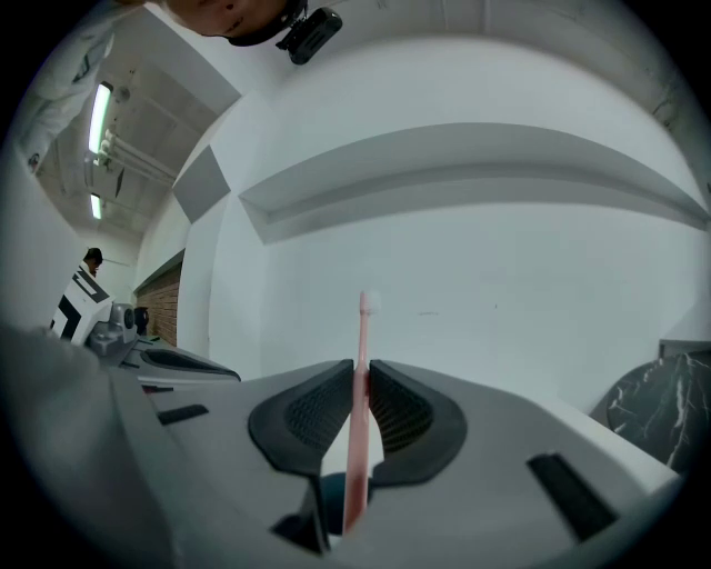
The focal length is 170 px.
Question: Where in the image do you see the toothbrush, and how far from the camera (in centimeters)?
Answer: (361, 379), 10 centimeters

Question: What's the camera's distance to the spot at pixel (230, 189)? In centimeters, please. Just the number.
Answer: 47

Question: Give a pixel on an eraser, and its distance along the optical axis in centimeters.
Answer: can't see any eraser

